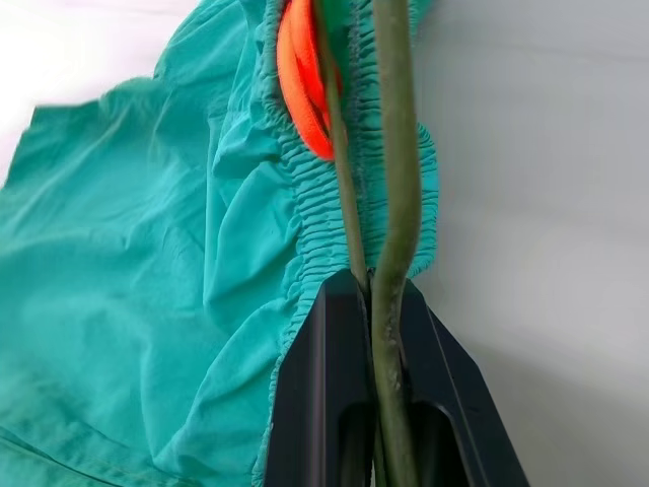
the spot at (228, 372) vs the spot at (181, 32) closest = the spot at (228, 372)
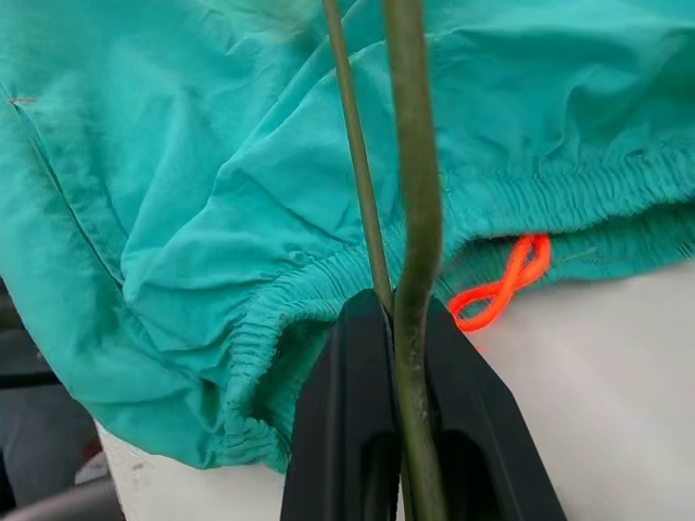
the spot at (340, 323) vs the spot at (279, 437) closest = the spot at (340, 323)
